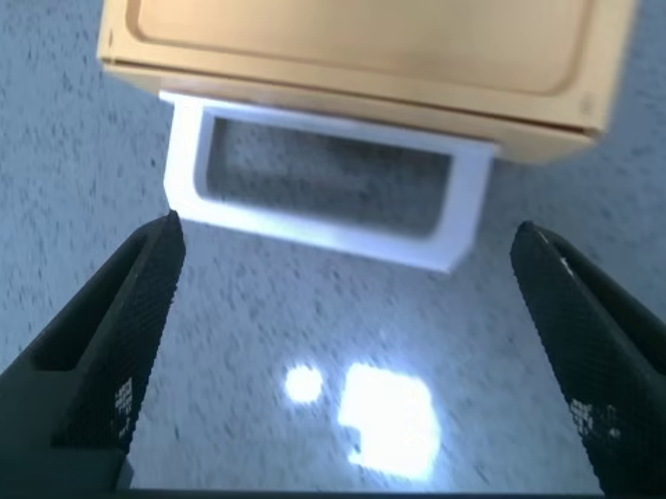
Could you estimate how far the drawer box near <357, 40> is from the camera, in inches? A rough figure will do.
about 6 inches
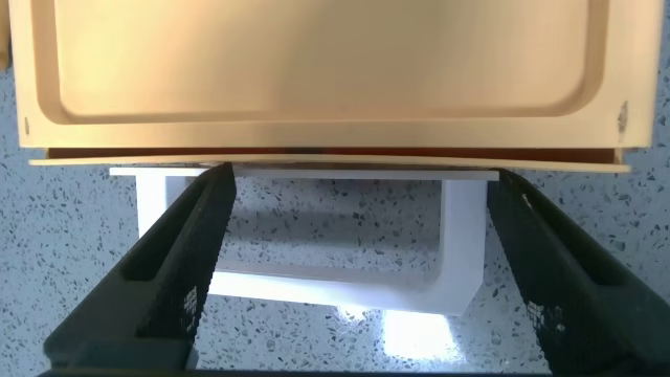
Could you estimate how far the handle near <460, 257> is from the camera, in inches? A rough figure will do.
about 5 inches
